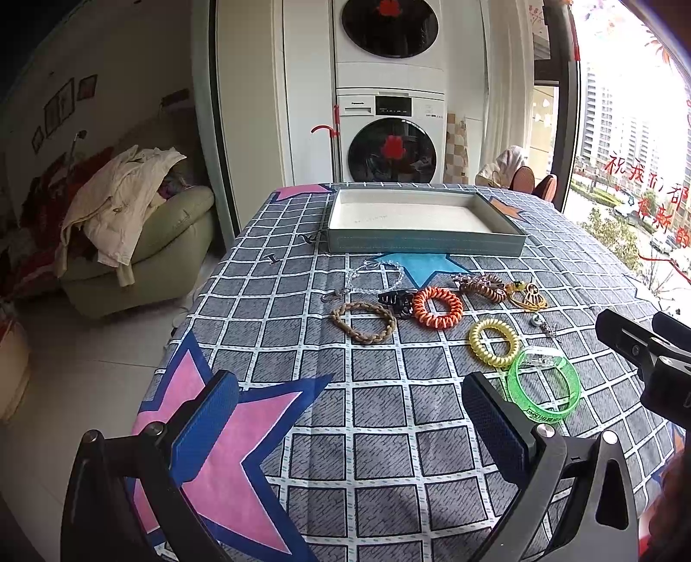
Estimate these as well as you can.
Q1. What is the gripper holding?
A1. Nothing

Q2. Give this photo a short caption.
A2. Hair ties and bracelets before an empty tray

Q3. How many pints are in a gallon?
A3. 8 pints

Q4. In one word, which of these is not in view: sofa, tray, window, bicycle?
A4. Bicycle

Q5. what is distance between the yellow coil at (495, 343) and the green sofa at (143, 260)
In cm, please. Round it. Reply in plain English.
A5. Approximately 120 cm.

